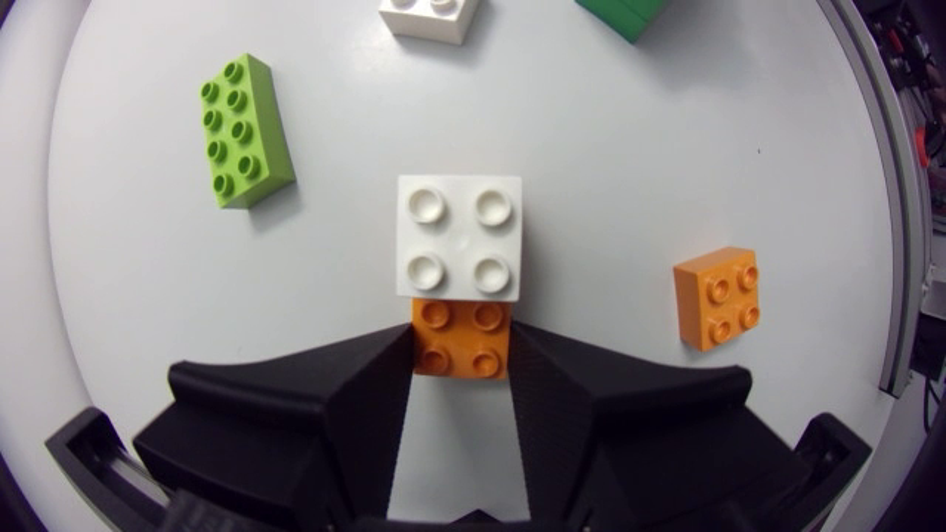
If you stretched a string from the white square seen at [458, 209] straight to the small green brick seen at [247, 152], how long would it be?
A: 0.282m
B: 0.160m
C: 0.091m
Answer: C
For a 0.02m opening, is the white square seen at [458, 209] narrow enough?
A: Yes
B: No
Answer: B
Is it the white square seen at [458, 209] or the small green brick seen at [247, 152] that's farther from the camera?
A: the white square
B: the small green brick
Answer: B
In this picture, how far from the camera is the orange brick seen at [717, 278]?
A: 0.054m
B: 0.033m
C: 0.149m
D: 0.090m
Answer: D
